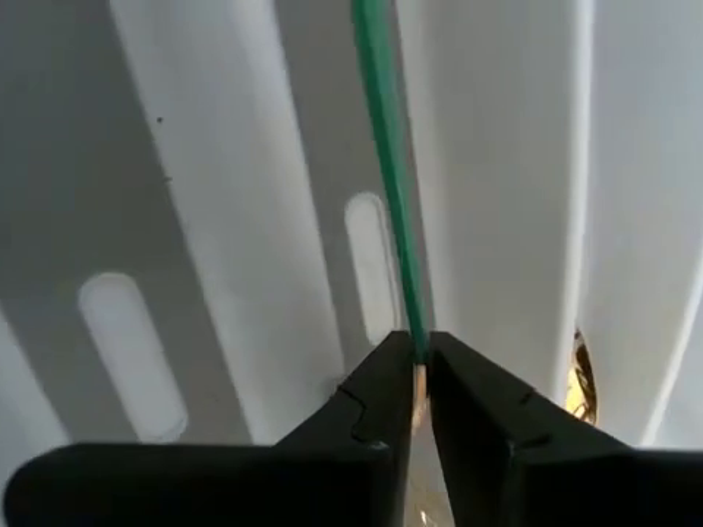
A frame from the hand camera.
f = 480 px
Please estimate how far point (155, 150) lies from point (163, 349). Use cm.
4.6 cm
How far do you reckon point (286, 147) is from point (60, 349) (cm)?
6.7 cm
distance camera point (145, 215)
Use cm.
10.3 cm
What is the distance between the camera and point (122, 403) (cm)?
11.2 cm
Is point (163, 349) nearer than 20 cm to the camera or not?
Yes
